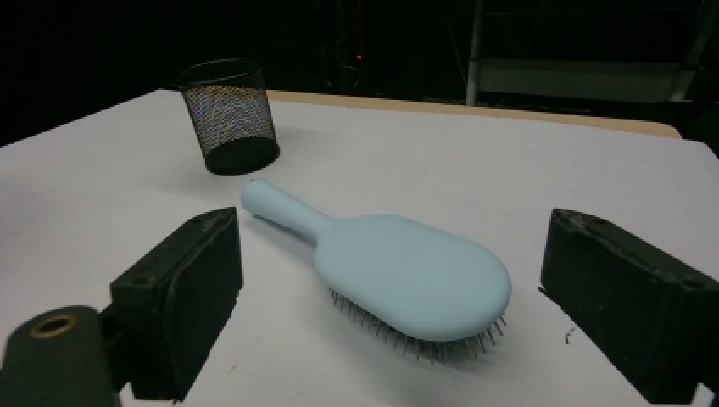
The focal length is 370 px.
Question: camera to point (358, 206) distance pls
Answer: I'd say 31.6 cm.

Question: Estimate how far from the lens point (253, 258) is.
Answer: That's 27.1 cm.

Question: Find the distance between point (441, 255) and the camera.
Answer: I'd say 19.3 cm.

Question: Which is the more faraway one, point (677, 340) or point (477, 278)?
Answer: Point (477, 278) is more distant.

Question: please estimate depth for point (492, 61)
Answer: About 154.5 cm.

